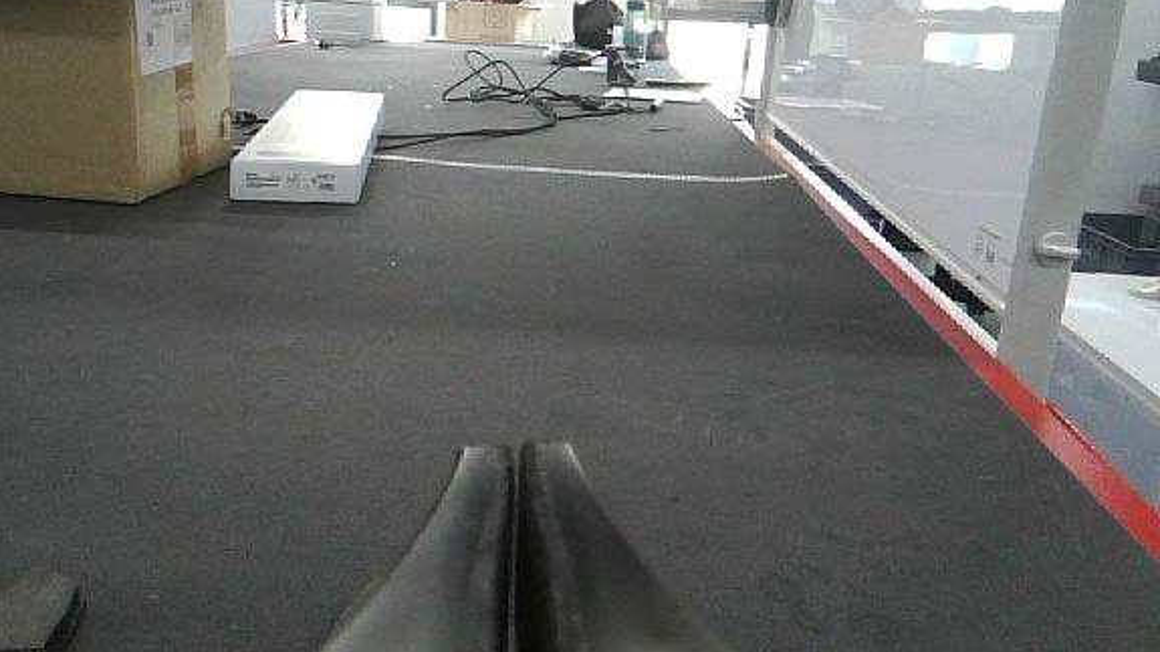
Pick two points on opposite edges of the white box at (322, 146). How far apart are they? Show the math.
Actual span ≈ 14.9 cm
Endpoints: (247, 144), (374, 148)
Span in pixels = sqrt((374 - 247)^2 + (148 - 144)^2) = 127 px
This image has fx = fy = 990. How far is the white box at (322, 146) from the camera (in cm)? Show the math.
Distance = focal length * actual span / span in pixels = 990 * 14.9 / 127 = 116.1 cm
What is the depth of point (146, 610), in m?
0.419
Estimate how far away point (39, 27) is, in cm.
100.9
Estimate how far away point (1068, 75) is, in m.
0.683
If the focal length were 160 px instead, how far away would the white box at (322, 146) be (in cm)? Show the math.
Distance = focal length * actual span / span in pixels = 160 * 14.9 / 127 = 18.8 cm
